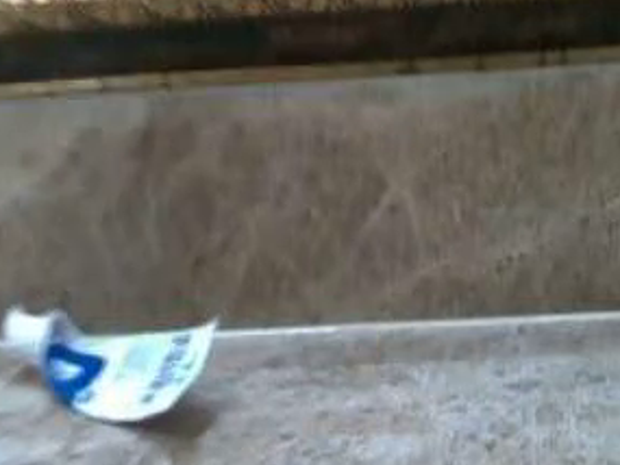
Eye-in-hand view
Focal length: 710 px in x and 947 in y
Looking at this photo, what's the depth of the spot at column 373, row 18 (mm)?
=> 442
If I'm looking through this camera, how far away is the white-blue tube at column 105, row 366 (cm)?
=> 40.9
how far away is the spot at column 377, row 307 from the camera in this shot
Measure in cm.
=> 47.4
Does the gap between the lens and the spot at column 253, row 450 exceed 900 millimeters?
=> Nope.
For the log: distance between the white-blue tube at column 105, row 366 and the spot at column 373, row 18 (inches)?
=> 8.9
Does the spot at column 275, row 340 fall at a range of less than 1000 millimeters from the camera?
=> Yep.
